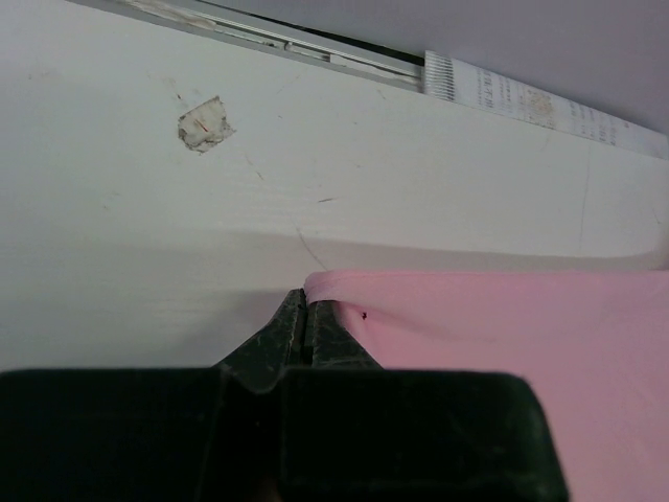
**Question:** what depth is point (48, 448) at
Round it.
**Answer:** about 3 cm

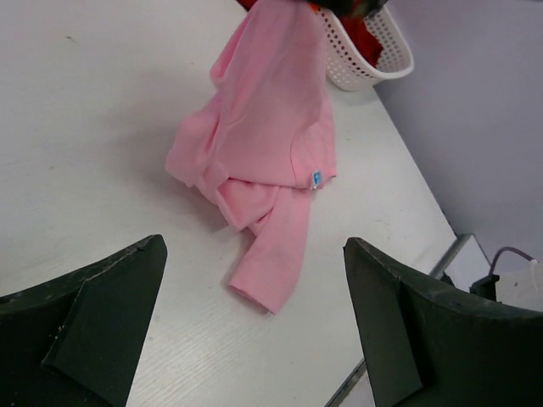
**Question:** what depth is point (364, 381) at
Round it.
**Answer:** about 45 cm

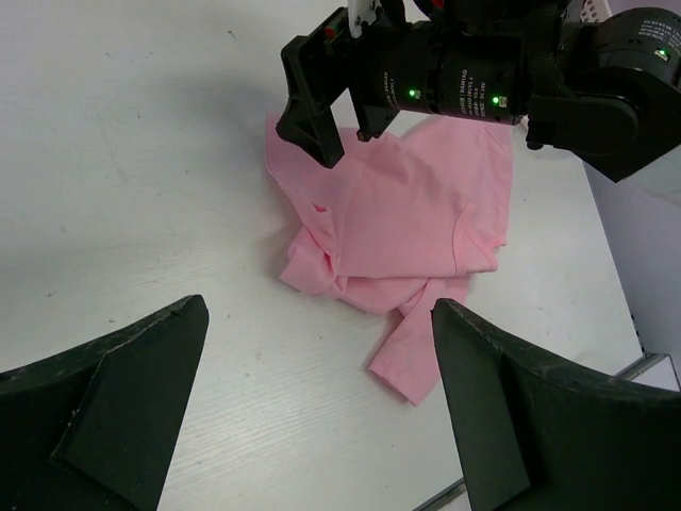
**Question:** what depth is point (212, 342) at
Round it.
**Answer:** about 37 cm

